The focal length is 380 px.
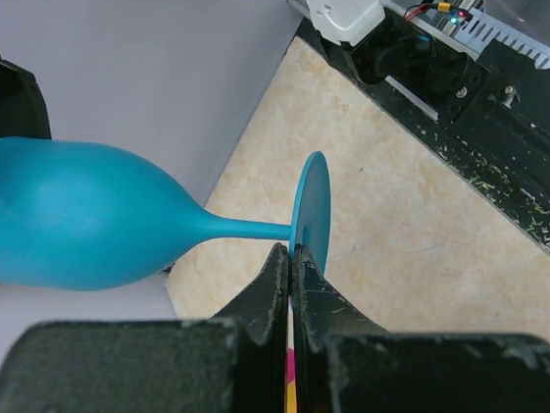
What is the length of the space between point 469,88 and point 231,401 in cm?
49.9

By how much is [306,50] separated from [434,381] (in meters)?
0.70

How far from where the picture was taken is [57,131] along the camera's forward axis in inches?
26.24

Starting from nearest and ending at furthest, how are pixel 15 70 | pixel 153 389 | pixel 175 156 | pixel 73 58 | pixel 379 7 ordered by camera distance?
1. pixel 153 389
2. pixel 15 70
3. pixel 379 7
4. pixel 73 58
5. pixel 175 156

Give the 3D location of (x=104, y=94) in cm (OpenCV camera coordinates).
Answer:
(-29.1, -19.1, 66.3)

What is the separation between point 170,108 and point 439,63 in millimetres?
492

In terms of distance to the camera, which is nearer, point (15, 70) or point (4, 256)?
point (4, 256)

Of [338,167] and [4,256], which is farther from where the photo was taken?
[338,167]

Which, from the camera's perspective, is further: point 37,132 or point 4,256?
point 37,132

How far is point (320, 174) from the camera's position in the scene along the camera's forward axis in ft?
0.59

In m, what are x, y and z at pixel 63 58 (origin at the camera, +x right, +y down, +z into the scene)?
(-0.322, -0.226, 0.592)

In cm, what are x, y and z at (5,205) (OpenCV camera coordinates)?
(-9.0, 0.0, 13.1)

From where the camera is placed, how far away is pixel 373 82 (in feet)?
1.45

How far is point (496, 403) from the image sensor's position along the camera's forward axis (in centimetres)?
2.9

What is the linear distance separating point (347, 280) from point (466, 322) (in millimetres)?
181

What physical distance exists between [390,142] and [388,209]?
0.10 m

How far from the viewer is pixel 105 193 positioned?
13.7 cm

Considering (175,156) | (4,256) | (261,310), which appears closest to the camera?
(261,310)

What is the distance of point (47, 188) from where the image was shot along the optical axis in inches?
5.27

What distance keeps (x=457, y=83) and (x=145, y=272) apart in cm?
44.1

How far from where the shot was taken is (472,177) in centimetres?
46.5

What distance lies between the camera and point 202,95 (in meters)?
0.76

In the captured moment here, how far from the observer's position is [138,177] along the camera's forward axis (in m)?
0.15
